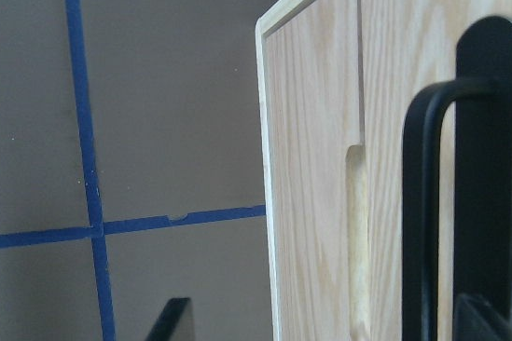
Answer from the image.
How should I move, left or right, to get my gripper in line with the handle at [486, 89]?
Right
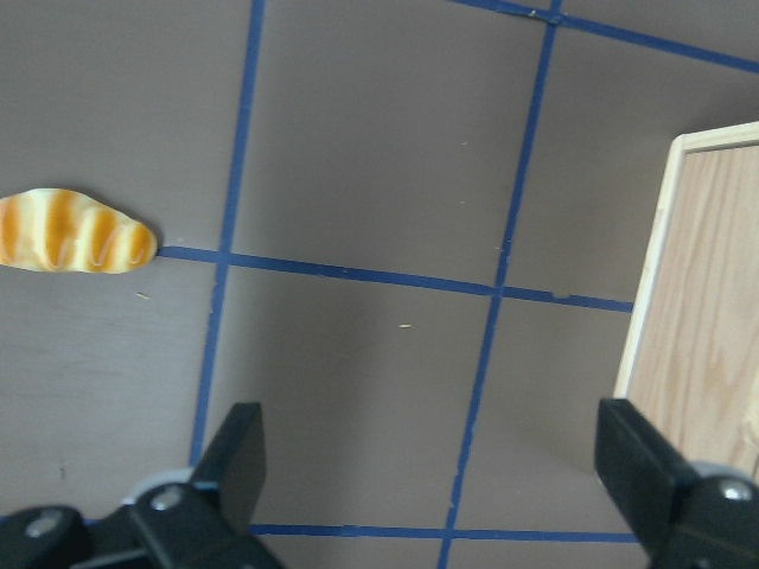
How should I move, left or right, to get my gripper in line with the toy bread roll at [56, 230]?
Left
